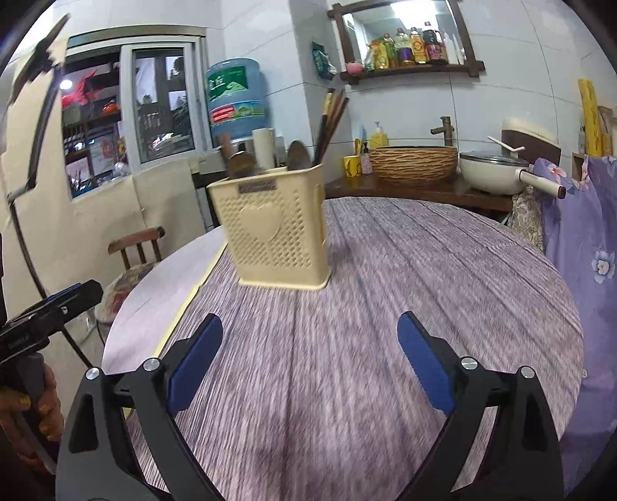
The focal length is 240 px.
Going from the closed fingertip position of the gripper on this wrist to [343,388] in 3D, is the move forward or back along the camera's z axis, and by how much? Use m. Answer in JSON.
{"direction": "forward", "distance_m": 0.042}

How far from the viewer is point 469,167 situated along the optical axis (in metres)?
0.623

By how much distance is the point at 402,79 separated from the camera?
36.10 inches

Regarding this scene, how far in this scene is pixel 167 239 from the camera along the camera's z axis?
0.961 m

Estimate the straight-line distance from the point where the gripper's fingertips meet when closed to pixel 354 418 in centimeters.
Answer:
9.8

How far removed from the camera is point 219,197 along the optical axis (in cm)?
28.4

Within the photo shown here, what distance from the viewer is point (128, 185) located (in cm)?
76.6

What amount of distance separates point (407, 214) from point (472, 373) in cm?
51.8

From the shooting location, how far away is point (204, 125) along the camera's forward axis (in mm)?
1037

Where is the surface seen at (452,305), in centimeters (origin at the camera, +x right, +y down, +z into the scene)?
(16.6, 6.5, 23.3)

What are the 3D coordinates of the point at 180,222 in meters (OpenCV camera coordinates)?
(-0.610, -0.124, 1.006)

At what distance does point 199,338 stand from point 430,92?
1302 millimetres

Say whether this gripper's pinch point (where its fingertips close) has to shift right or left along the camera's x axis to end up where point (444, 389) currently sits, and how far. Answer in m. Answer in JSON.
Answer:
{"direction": "right", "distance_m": 0.048}

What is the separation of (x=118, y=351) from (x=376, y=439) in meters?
0.315

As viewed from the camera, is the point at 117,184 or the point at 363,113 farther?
the point at 363,113

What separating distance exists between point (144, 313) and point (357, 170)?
1.103 meters

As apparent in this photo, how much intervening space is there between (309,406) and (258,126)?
106.4 centimetres

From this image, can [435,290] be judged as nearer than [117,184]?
Yes

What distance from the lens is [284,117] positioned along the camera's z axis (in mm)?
968

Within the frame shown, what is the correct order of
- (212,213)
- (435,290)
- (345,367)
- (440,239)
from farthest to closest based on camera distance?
(212,213), (440,239), (435,290), (345,367)

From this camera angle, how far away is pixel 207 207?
1.108 meters

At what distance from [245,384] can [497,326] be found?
261 mm

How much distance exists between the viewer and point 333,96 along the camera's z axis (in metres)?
0.254

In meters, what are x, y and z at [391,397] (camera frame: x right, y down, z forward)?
(0.065, 0.118, 0.153)

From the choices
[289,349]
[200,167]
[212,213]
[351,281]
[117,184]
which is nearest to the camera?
[289,349]

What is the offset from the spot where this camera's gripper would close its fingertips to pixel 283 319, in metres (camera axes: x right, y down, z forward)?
(-0.031, 0.045, 0.136)
